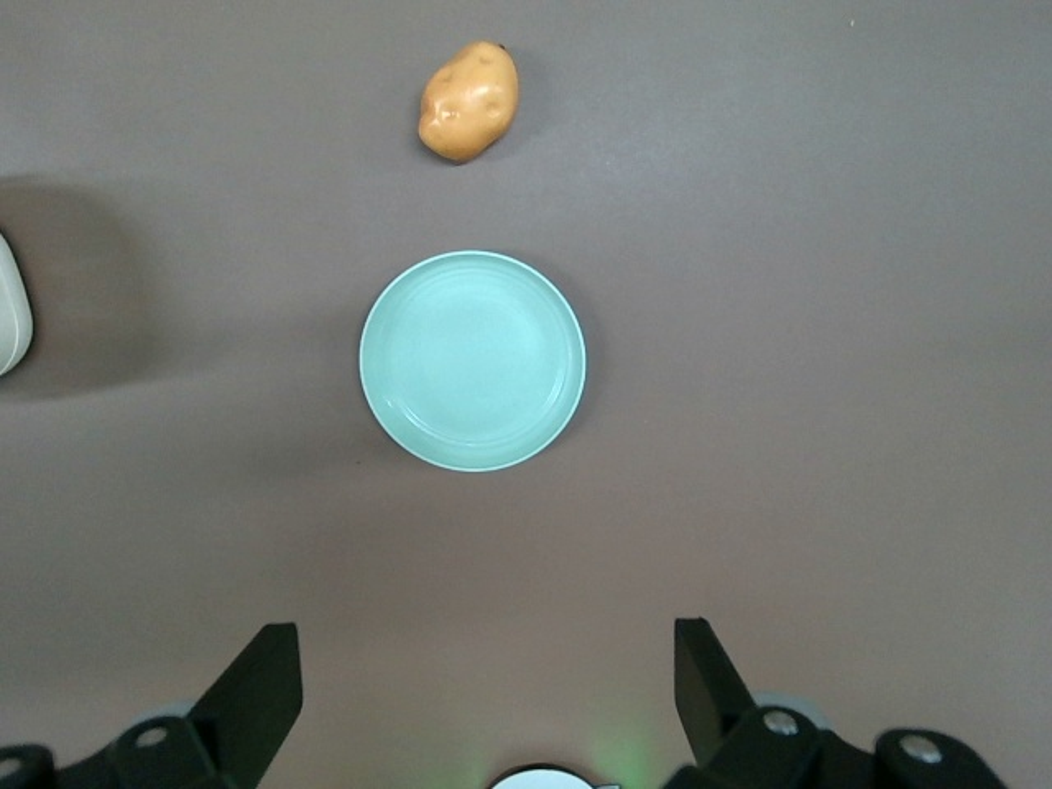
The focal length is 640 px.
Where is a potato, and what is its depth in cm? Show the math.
Location: (469, 102)
Edges: (426, 146), (512, 60)
Span in the image = √((512 - 426)² + (146 - 60)²) = 122 px
Real span ≈ 9.2 cm
Depth = focal length · real span / span in the image = 640 · 9.2 / 122 = 48.3 cm
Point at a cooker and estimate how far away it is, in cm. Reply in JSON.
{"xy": [10, 311], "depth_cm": 51.8}
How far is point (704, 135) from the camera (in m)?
0.534
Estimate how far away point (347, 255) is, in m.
0.550
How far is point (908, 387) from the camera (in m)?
0.600
